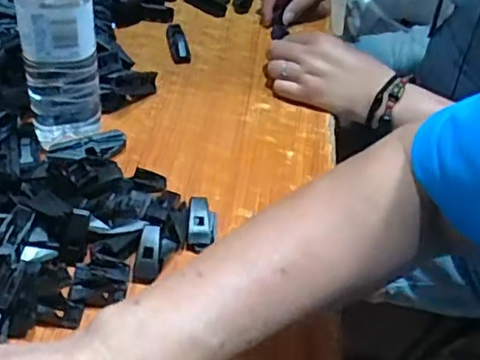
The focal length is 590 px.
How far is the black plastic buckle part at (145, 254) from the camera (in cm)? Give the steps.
Edges: (153, 225), (144, 284)
Physical size: about 4.4 cm
Size in pixels = sqrt((153 - 144)^2 + (284 - 225)^2) = 60 px
Depth = focal length * physical size / size in pixels = 590 * 4.4 / 60 = 43.3 cm
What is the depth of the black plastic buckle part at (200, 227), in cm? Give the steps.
Edges: (203, 197), (199, 251)
Physical size: about 4.4 cm
Size in pixels = sqrt((203 - 199)^2 + (251 - 197)^2) = 54 px
Depth = focal length * physical size / size in pixels = 590 * 4.4 / 54 = 48.1 cm
